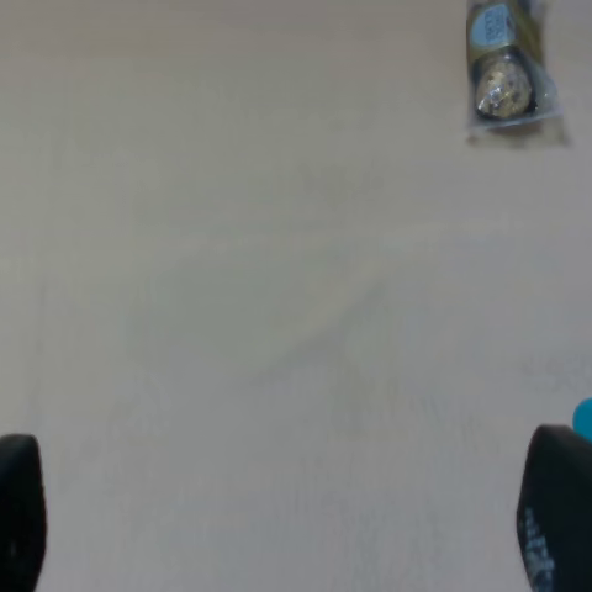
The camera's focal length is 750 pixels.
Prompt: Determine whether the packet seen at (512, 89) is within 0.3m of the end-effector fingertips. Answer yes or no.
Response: No

